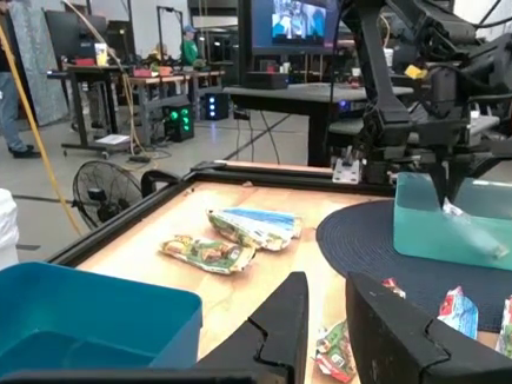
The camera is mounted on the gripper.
L/R offset to the multicoloured wrapper near (218, 257) from the tips? Tell me briefly.
Answer:
Estimate: 3.8in to the left.
Can you tell how far the multicoloured wrapper near (218, 257) is from the camera? Answer in a sentence.
Answer:
The multicoloured wrapper near (218, 257) sits about 18.3in away.
